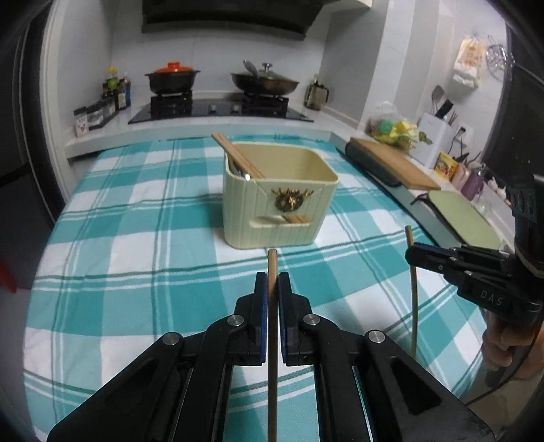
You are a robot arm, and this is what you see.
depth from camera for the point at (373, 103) 79.5 cm
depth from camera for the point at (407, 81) 68.1 cm
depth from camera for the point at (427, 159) 72.4 cm
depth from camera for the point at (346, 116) 93.0 cm
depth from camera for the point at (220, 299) 25.2 cm
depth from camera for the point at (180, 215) 35.2 cm
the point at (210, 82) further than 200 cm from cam nope
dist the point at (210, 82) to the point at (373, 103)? 86.4 cm
